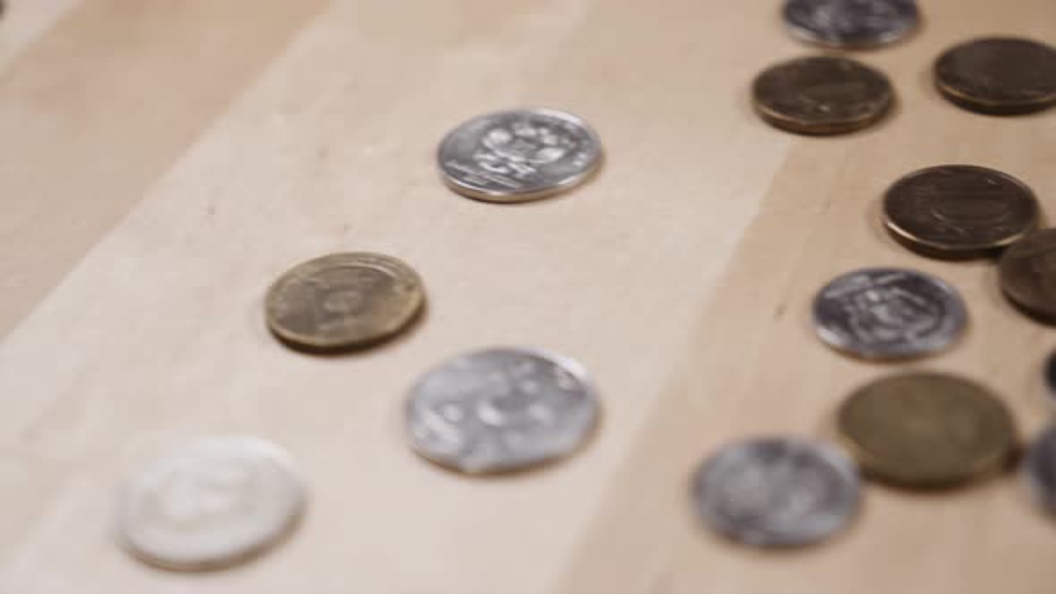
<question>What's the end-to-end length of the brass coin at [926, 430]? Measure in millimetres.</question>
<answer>About 22 millimetres, I think.</answer>
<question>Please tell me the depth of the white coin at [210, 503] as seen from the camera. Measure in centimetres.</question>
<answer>Maybe 26.0 centimetres.</answer>
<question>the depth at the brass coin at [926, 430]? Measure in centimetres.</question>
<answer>25.9 centimetres, roughly.</answer>
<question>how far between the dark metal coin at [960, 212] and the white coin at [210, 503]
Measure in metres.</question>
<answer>I'd say 0.114 metres.</answer>
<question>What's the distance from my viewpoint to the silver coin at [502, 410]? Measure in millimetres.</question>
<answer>Its depth is about 268 millimetres.</answer>
